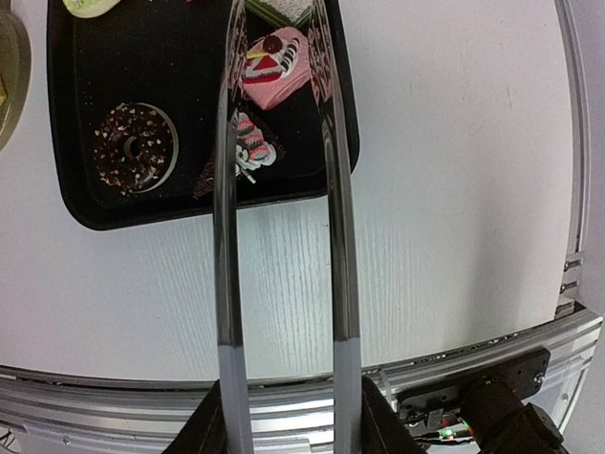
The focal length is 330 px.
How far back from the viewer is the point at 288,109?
0.787ft

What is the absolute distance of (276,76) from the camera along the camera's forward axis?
0.633 feet

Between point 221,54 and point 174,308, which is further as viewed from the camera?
point 174,308

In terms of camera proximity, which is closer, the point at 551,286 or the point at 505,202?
the point at 505,202

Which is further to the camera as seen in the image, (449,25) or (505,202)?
(505,202)

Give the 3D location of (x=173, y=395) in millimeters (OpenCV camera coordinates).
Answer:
(-135, 177, 296)

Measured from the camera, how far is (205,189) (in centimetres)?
22.1

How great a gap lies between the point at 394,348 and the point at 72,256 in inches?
12.65

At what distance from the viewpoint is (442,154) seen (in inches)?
10.04

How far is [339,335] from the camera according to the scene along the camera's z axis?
7.9cm

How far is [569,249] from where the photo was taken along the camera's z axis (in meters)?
0.304

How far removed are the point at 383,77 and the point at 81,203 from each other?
26.8cm

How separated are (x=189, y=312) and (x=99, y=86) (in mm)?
213

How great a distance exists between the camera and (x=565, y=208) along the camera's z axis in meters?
0.274

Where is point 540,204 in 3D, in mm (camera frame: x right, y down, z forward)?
(240, -23, 271)

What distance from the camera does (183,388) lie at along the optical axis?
297mm

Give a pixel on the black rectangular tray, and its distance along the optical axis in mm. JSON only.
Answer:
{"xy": [84, 140], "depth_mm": 233}

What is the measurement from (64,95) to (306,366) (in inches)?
12.98

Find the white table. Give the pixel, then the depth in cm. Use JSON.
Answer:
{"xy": [456, 188], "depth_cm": 26.3}
